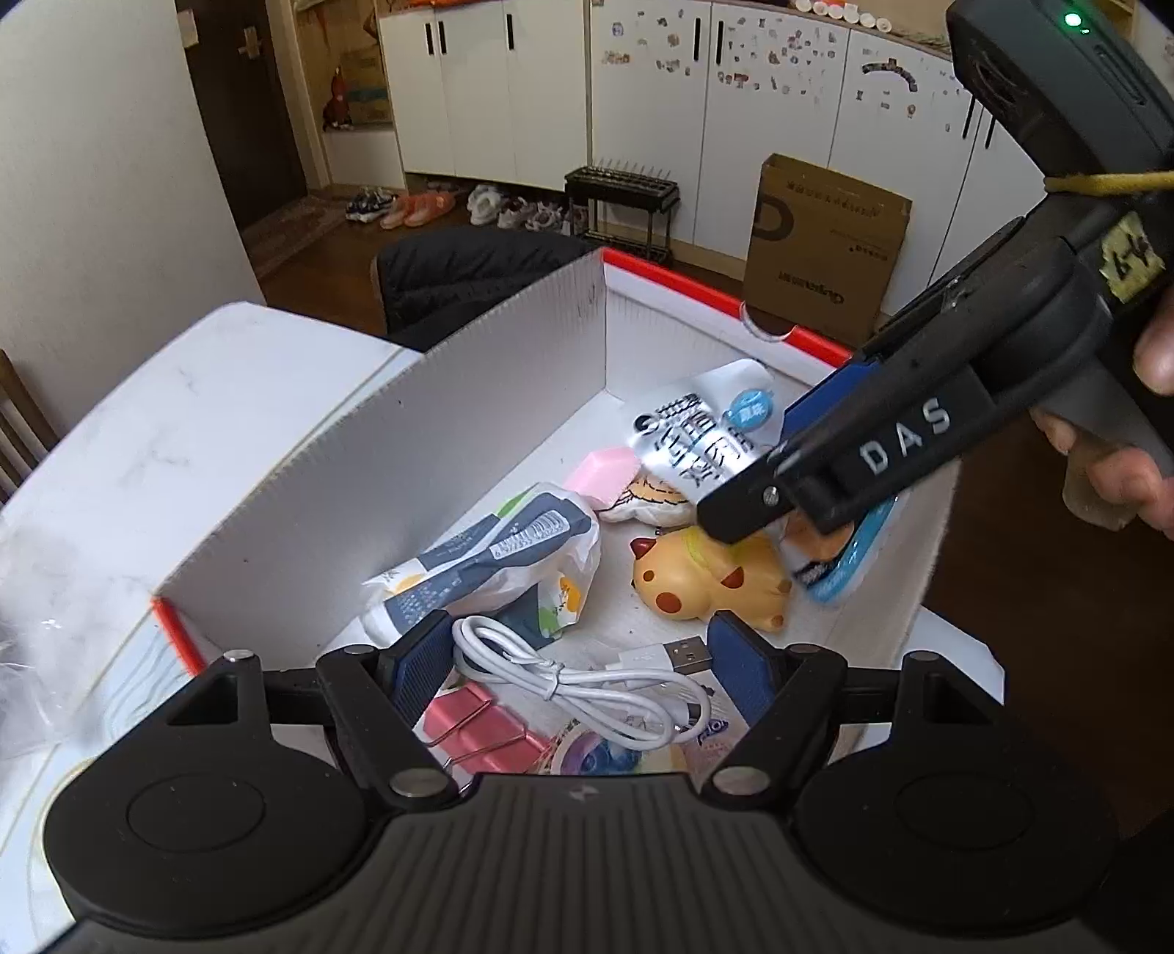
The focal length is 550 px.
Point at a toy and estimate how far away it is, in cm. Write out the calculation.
Position in the image: (687, 574)
Edge pixels: (634, 566), (791, 585)
Span in the image = sqrt((791 - 634)^2 + (585 - 566)^2) = 158 px
Physical span ≈ 7.3 cm
Distance from the camera = focal length * physical span / span in the image = 550 * 7.3 / 158 = 25.4 cm
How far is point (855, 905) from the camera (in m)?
0.04
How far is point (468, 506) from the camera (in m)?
0.31
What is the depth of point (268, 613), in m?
0.21
